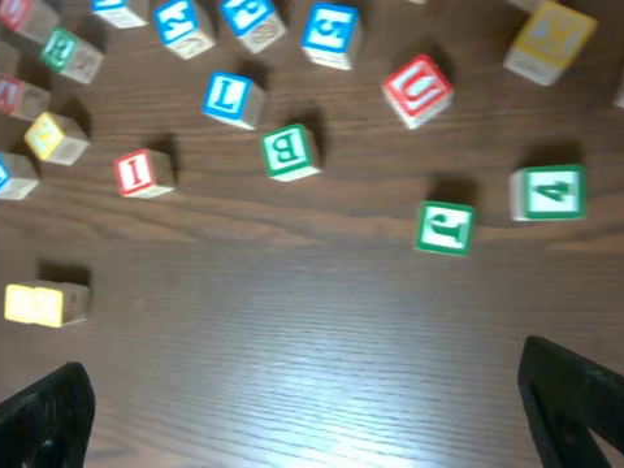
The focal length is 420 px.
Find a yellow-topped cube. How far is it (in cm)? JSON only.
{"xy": [553, 37], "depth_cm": 23.3}
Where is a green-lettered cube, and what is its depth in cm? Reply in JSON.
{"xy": [446, 219], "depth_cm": 25.0}
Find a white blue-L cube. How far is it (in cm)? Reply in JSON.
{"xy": [7, 176], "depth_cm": 35.6}
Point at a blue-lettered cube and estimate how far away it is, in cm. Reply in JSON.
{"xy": [330, 40], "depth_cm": 27.1}
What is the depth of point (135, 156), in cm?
31.7
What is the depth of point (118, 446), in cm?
36.1
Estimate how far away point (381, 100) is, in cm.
29.1
